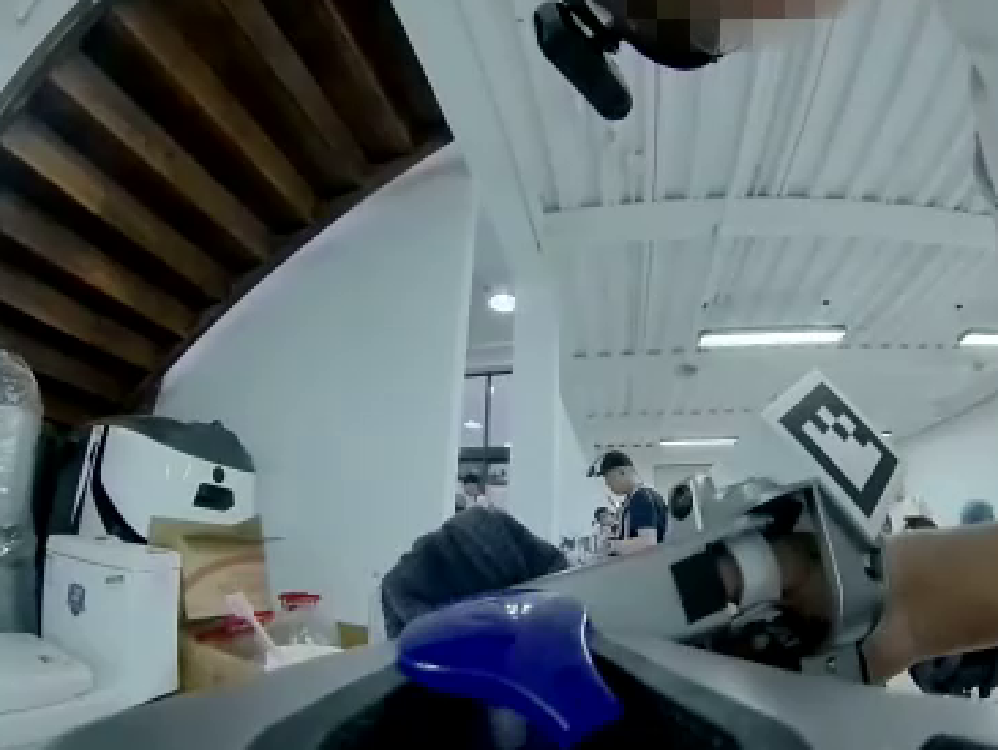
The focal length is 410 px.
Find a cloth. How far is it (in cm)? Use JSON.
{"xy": [481, 549], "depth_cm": 14.1}
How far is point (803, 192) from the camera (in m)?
1.856
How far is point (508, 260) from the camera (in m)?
2.279
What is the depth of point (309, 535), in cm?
134.9
